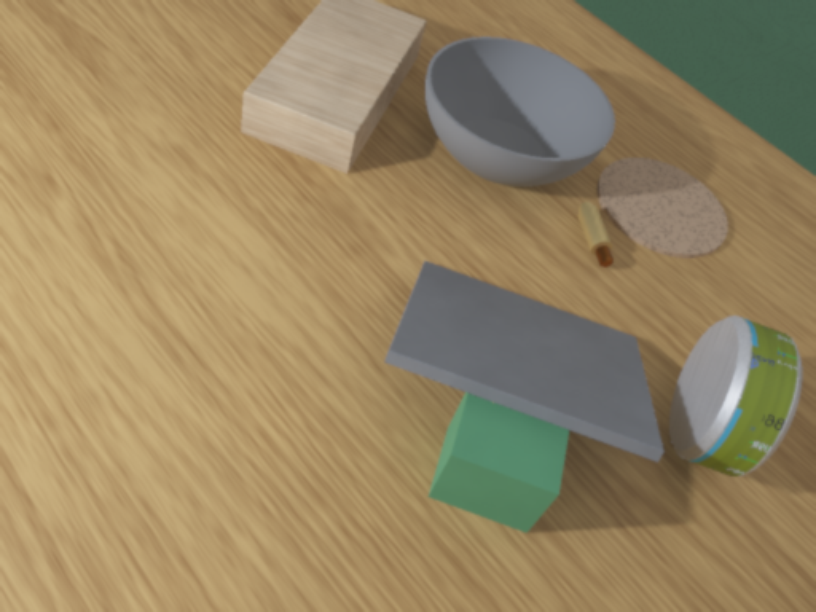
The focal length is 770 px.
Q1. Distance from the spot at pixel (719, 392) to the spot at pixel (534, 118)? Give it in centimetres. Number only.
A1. 29

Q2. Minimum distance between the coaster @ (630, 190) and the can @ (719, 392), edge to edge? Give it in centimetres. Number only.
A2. 11

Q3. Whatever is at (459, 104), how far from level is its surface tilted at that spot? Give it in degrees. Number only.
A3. 46

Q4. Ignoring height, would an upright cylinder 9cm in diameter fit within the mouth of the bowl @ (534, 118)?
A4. yep

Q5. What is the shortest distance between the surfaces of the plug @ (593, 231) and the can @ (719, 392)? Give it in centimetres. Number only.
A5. 9

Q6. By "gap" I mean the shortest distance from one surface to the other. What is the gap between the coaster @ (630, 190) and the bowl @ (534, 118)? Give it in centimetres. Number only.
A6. 3

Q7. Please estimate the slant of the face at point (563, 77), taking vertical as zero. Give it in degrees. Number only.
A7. 13

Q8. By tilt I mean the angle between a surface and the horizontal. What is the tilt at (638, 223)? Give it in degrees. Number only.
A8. 0

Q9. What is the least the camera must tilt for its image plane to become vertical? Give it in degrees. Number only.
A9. 49

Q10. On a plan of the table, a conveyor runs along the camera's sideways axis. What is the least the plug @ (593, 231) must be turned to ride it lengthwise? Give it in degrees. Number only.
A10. 83

